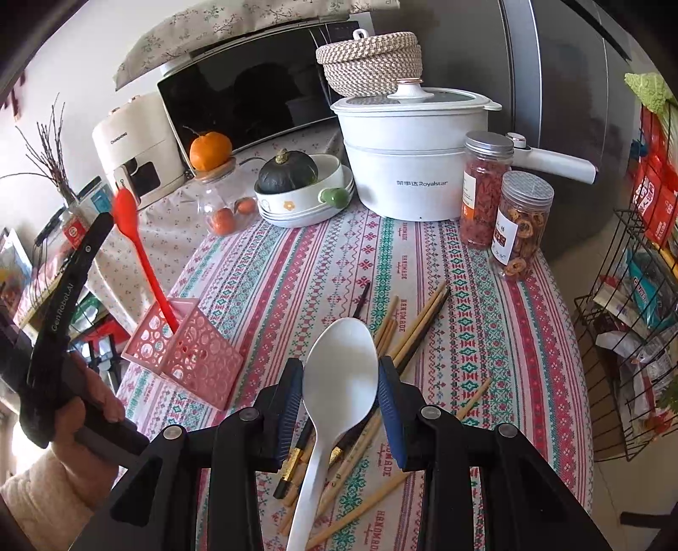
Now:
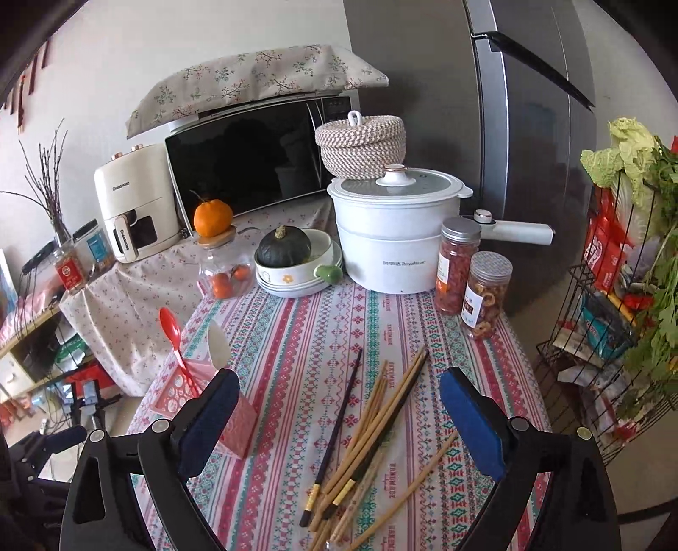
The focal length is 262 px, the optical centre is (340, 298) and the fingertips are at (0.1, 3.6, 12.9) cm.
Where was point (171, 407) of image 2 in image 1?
[147, 353]
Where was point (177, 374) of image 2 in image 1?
[152, 315]
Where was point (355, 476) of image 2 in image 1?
[343, 444]
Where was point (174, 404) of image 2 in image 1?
[150, 349]
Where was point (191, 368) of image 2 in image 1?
[174, 307]
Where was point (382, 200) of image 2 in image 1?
[393, 107]
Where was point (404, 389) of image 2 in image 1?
[417, 334]
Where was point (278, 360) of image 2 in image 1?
[273, 296]
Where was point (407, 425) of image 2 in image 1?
[417, 382]
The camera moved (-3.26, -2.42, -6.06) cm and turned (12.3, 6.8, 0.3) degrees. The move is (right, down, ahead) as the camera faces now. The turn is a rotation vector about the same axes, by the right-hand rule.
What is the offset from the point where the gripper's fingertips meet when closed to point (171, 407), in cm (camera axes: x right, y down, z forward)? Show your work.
Match in image 1: (147, 353)
Lens distortion: too large to triangulate
Estimated depth ≈ 22.5 cm
Right of the camera ≈ -18.6 cm
Down from the camera ≈ 12.0 cm
From the fingertips = (right, down, depth) - fingertips = (-18.6, 12.0, 22.5) - (0.1, 3.6, 12.9) = (-18.7, 8.4, 9.6) cm
Would closing now pinch that exact spot? no
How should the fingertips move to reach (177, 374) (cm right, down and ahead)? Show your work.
Match in image 1: (152, 315)
Lens distortion: too large to triangulate
Estimated depth ≈ 24.7 cm
Right of the camera ≈ -18.6 cm
Down from the camera ≈ 8.7 cm
From the fingertips = (right, down, depth) - fingertips = (-18.6, 8.7, 24.7) - (0.1, 3.6, 12.9) = (-18.7, 5.1, 11.8) cm
Would closing now pinch that exact spot? no
